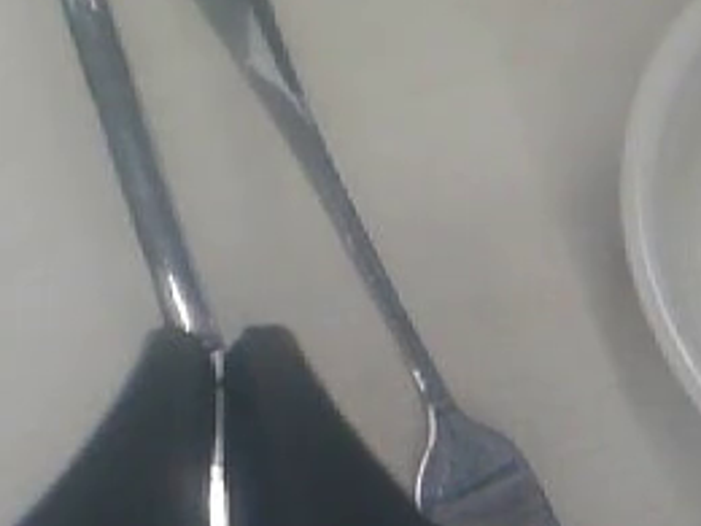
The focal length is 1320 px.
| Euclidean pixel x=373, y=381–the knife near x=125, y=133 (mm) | 79 |
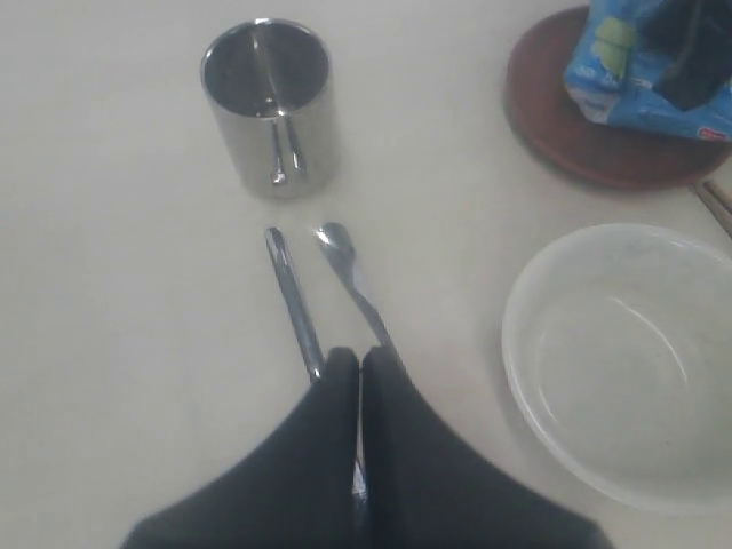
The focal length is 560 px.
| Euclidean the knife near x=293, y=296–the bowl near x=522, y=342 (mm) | 126 |
